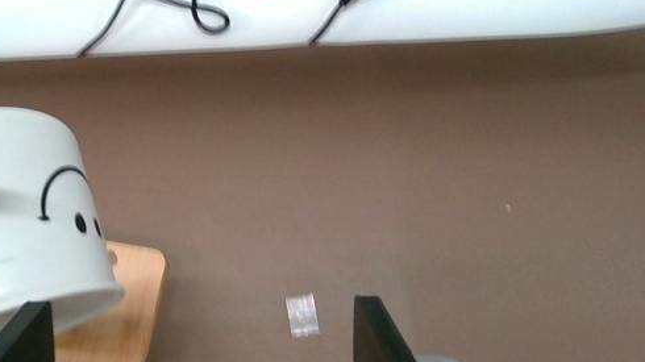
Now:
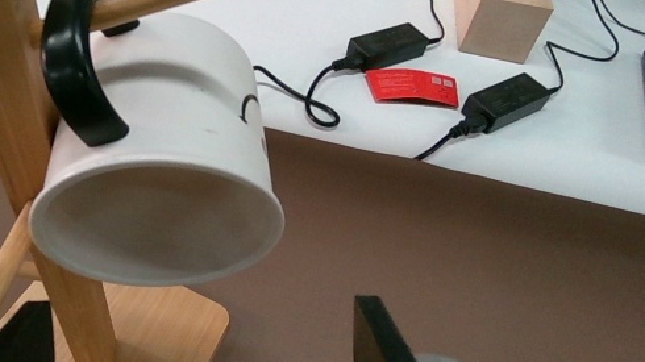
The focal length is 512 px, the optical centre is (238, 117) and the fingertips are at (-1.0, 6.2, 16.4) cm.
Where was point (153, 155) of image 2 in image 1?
out of view
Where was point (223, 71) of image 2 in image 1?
[10, 172]
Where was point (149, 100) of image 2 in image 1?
out of view
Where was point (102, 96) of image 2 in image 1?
out of view
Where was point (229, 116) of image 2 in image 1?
[25, 227]
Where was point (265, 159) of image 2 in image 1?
[79, 239]
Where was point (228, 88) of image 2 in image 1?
[19, 191]
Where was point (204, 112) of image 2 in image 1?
out of view
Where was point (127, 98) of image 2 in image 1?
out of view
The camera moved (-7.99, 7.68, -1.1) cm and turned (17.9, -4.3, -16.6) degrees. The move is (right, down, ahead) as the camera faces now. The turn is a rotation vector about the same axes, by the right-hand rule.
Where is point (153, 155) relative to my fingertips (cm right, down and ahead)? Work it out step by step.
Same point in image 1: out of view, so can't triangulate
Depth ≈ 16.4 cm
Right of the camera = (x − centre x) × depth / focal length = (153 − 238) × 16.4 / 512 = -2.7 cm
Down from the camera = (y − centre y) × depth / focal length = (155 − 117) × 16.4 / 512 = 1.2 cm
From the fingertips = (right, down, depth) − fingertips = (-2.7, 1.2, 16.4) − (-1.0, 6.2, 16.4) = (-1.7, -5.0, 0.0) cm
Between the fingers? no
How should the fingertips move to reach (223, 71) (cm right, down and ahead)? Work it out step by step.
Same point in image 1: (10, 172)
Lens distortion: small
With the camera's turn undone = (10, 172) rotated by (-17.9, 4.3, 16.6) degrees = (12, 271)
Disparity in x = 12 − 223 = -211 px
Pixels from centre = 12 − 238 = -226 px
Depth = (focal length × move right − pixels from centre × move ahead) / disparity = (512 × (-7.99) − (-226) × (-1.1)) / (-211) = (-4090.88 − 248.6) / (-211) = -4339.48 / (-211) = 20.6 cm
Right of the camera = (x − centre x) × depth / focal length = (223 − 238) × 20.6 / 512 = -0.6 cm
Down from the camera = (y − centre y) × depth / focal length = (71 − 117) × 20.6 / 512 = -1.9 cm
From the fingertips = (right, down, depth) − fingertips = (-0.6, -1.9, 20.6) − (-1.0, 6.2, 16.4) = (0.4, -8.1, 4.2) cm
Between the fingers? no
